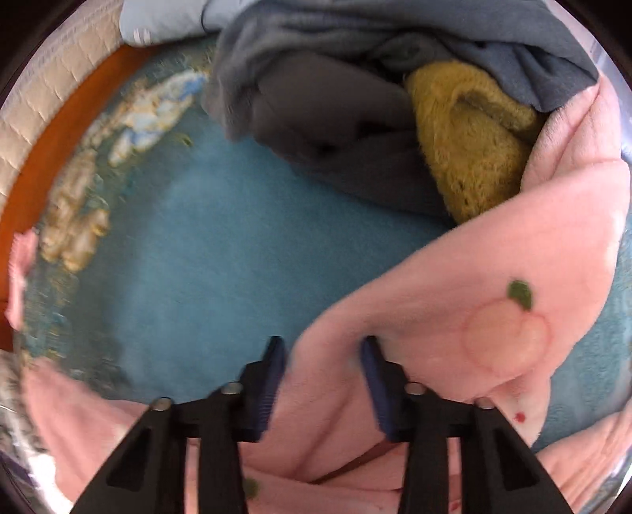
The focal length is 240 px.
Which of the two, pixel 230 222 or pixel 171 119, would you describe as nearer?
pixel 230 222

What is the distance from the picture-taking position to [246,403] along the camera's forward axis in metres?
0.071

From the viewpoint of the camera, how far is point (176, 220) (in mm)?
187

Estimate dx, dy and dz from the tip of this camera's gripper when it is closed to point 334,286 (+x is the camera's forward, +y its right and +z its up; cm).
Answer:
(2.4, 0.8, 3.1)

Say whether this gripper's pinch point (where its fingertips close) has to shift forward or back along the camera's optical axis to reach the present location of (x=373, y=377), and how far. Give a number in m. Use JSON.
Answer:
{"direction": "back", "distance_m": 0.043}

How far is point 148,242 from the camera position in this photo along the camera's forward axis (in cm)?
18.8

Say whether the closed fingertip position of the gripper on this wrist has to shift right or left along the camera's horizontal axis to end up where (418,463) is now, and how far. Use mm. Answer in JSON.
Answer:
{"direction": "right", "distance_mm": 24}

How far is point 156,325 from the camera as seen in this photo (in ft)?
0.539

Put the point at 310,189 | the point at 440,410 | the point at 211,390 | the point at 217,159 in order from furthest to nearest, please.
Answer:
the point at 217,159 → the point at 310,189 → the point at 211,390 → the point at 440,410

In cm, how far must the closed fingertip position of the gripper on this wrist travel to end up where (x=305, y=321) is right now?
2.5

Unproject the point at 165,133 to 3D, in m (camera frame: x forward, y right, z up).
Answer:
(0.232, -0.205, 0.191)

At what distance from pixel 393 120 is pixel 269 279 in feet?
0.398

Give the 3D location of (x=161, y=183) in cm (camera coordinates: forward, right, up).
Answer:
(20.6, -17.0, 10.1)

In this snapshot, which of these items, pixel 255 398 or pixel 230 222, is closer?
pixel 255 398

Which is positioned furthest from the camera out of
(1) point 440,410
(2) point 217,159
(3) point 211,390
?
(2) point 217,159

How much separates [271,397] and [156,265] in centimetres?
16.7

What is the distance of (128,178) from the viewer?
225 millimetres

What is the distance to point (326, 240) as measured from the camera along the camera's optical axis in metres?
0.161

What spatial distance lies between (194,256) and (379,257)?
14.0cm

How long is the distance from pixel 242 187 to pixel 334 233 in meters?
0.090

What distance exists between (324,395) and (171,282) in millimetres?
148

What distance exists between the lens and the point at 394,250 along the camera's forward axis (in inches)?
6.03

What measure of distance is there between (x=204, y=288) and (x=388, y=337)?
0.436 ft

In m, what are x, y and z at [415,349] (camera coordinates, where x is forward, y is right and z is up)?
(0.104, 0.045, -0.034)

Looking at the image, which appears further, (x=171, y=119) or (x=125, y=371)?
(x=171, y=119)

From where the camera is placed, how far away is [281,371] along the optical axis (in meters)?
0.106

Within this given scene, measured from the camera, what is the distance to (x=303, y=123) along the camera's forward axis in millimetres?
102
